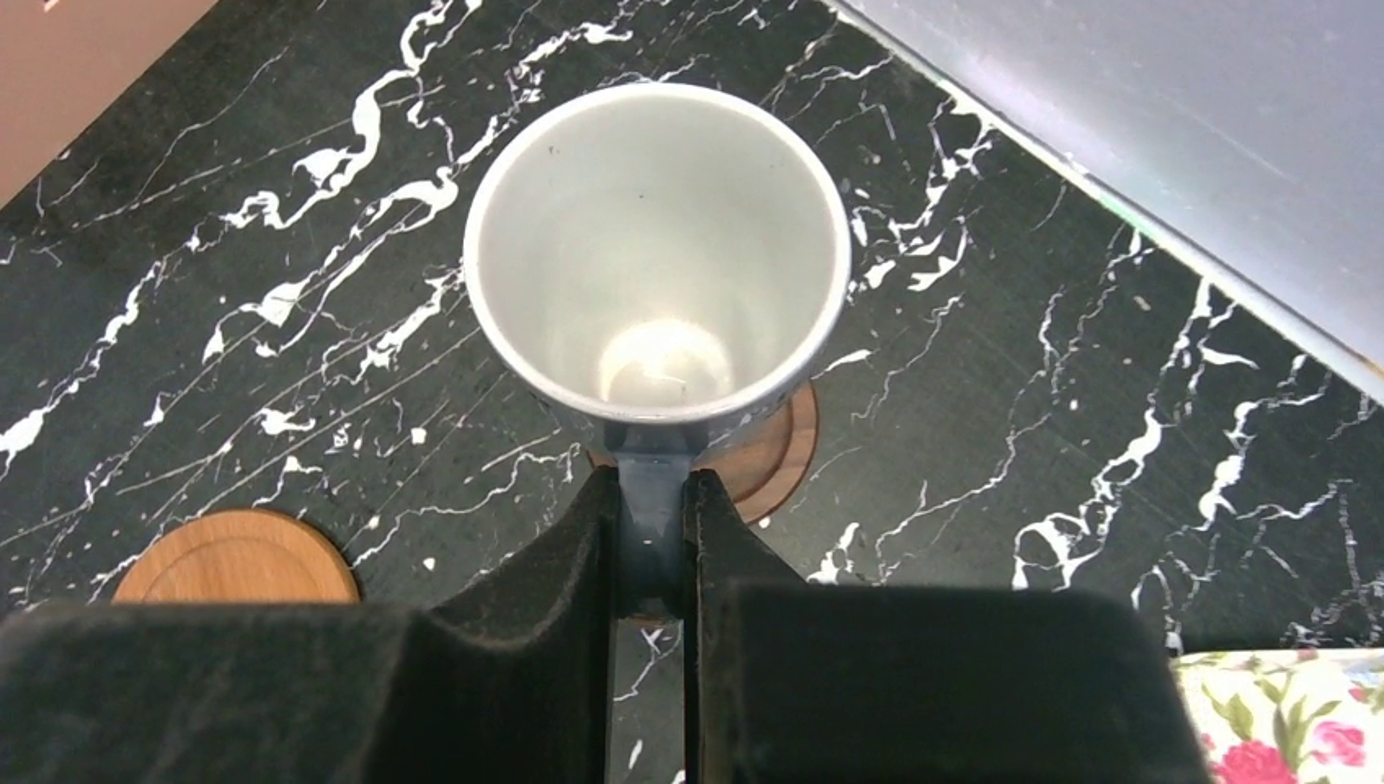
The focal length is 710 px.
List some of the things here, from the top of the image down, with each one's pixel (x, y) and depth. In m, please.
- round wooden coaster: [759, 474]; 0.266 m
- round wooden coaster: [247, 556]; 0.256 m
- floral cloth: [1309, 716]; 0.256 m

